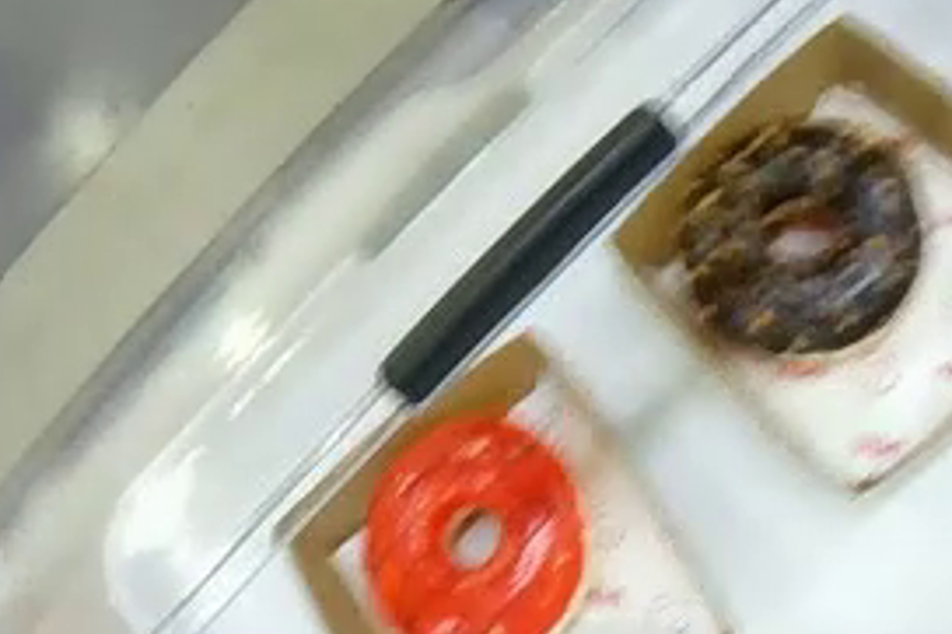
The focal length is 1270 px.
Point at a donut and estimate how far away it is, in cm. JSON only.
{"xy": [474, 541], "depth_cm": 47.2}
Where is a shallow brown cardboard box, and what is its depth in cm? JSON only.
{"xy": [841, 54], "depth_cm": 47.0}
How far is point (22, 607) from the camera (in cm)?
35.0
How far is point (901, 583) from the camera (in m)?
0.444
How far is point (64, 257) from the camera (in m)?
1.702
